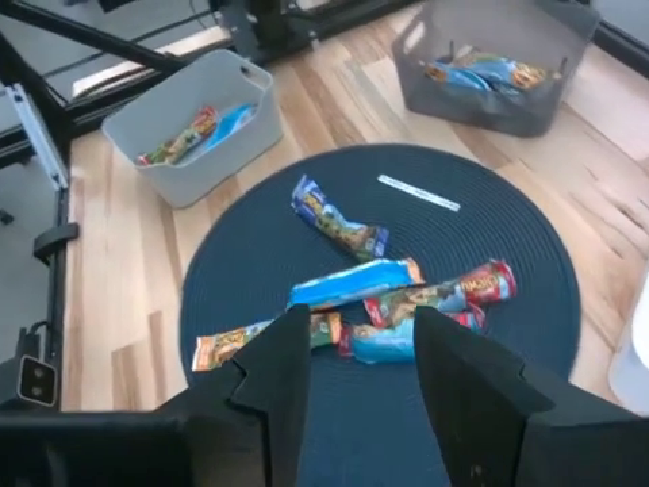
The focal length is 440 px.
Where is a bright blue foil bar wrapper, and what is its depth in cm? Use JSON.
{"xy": [377, 276], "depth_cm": 40.7}
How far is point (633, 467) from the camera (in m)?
0.041
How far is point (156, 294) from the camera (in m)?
0.479
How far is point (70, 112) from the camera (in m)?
0.685
